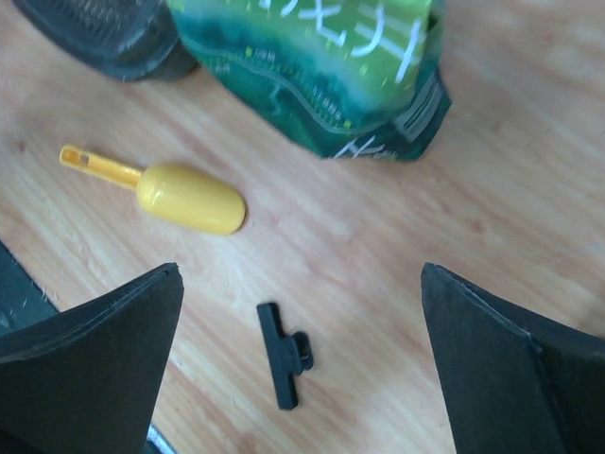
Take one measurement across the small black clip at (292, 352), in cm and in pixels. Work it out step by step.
Actual span: about 4.1 cm
Edges: (269, 358), (310, 348)
Span in pixels = sqrt((310 - 269)^2 + (358 - 348)^2) = 42 px
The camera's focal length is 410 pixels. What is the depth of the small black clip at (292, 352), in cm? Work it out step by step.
Depth = focal length * actual span / span in pixels = 410 * 4.1 / 42 = 40.0 cm
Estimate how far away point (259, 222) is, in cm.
40.4
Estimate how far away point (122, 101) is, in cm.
46.9
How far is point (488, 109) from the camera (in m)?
0.34
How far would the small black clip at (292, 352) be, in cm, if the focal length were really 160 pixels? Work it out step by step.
Depth = focal length * actual span / span in pixels = 160 * 4.1 / 42 = 15.6 cm
